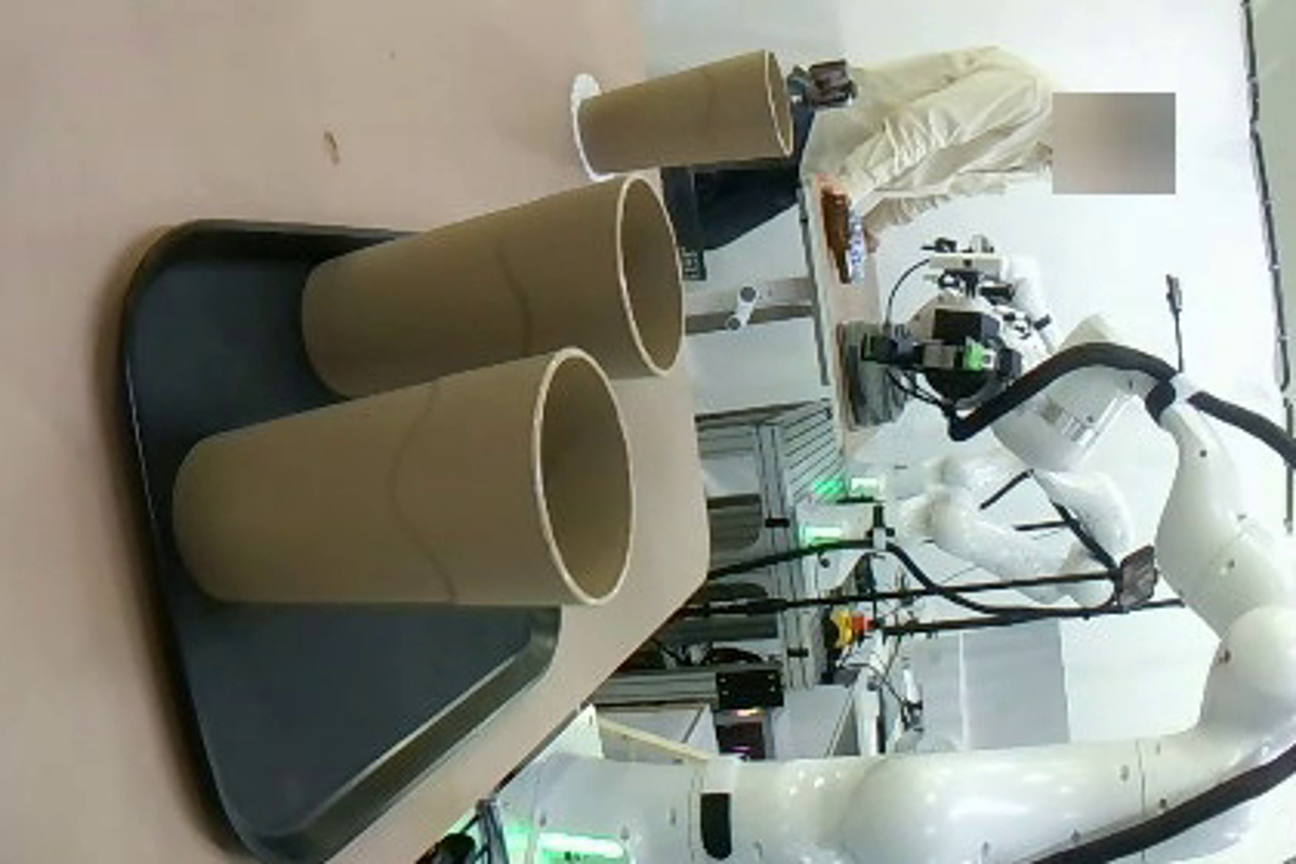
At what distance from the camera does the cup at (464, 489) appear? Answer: 13.3in
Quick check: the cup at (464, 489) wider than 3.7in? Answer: no
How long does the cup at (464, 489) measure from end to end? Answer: 6.8in
